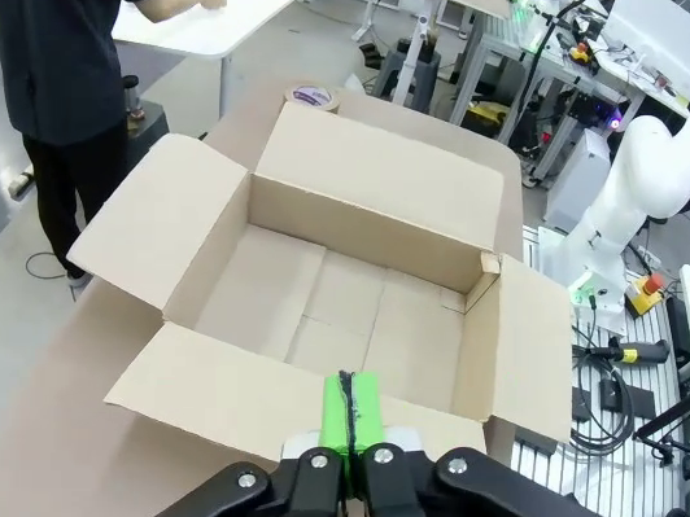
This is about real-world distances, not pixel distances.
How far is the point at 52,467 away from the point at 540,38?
2.604m

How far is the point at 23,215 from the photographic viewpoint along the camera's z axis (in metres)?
1.639

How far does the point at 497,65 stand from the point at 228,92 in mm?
1985

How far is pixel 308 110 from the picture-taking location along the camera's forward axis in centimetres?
65.3

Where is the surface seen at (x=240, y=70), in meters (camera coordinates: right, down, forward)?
(-0.646, -1.191, 2.751)

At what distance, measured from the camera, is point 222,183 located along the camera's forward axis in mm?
573

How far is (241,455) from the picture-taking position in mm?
476

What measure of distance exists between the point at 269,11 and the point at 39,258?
48.72 inches

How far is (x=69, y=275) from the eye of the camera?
1.501 m

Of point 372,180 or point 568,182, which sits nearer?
point 372,180

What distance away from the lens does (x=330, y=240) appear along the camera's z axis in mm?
677

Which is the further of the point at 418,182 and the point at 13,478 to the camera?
the point at 418,182

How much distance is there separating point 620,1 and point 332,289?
7.362 ft

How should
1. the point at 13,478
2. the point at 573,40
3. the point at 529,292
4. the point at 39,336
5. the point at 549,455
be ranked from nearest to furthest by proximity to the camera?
1. the point at 13,478
2. the point at 529,292
3. the point at 549,455
4. the point at 39,336
5. the point at 573,40

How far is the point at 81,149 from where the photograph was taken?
96.3 cm

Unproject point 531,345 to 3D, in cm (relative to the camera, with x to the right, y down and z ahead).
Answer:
(22.5, 10.3, 53.0)

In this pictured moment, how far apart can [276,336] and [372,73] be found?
2.867 m

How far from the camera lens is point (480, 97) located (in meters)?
2.627

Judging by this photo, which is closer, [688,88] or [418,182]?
[418,182]

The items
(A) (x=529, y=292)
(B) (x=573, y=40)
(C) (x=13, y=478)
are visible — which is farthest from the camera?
(B) (x=573, y=40)

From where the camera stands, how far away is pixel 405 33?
370.0 cm

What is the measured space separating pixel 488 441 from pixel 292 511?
0.532 metres

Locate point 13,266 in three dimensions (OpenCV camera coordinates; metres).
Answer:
(-1.268, 0.023, 1.487)
